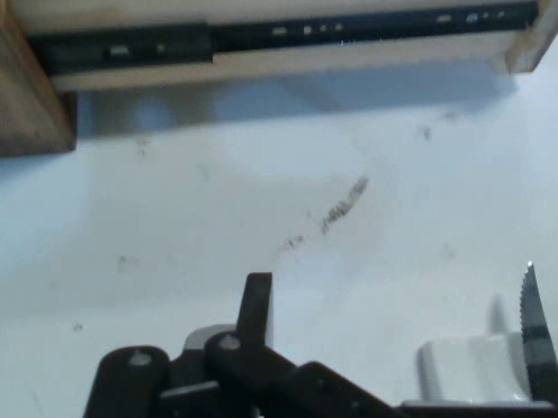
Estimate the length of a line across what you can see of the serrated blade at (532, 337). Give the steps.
Actual span ≈ 1.3 cm
Opposite edges: (522, 339), (549, 334)
Span in pixels = √((549 − 522)² + (339 − 334)²) = 27 px
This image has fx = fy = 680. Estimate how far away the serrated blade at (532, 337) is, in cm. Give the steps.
Distance from the camera = focal length × actual span / span in pixels = 680 × 1.3 / 27 = 32.7 cm
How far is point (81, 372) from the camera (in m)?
0.342
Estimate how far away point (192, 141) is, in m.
0.403
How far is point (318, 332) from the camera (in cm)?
35.5
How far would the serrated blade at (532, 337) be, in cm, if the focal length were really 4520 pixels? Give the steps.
Distance from the camera = focal length × actual span / span in pixels = 4520 × 1.3 / 27 = 217.6 cm
